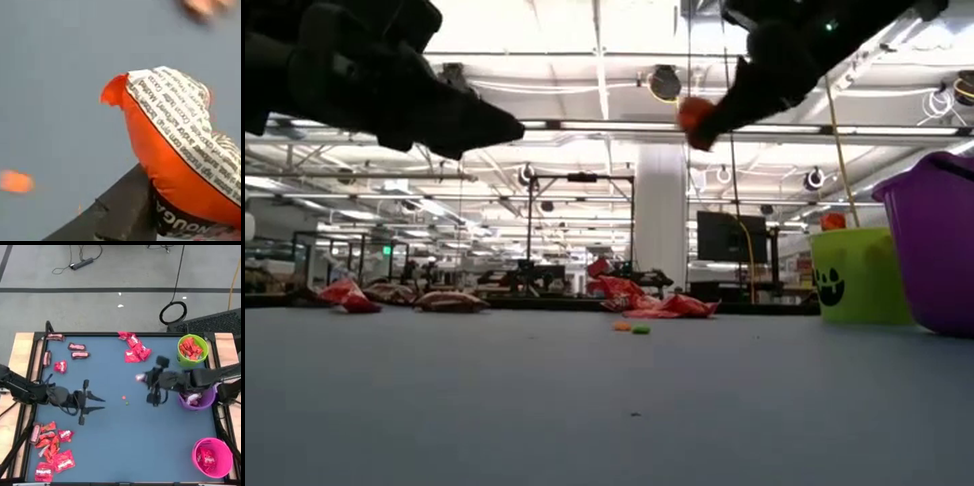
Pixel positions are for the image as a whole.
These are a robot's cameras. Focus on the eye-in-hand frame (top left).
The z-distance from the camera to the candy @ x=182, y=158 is 75 mm.
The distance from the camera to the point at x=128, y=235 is 61 mm.
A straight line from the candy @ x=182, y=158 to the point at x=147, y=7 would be 380 mm long.
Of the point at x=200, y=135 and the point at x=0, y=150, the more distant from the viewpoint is the point at x=0, y=150.
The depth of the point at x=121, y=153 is 313 mm.
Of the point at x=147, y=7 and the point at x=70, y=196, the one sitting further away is the point at x=147, y=7.
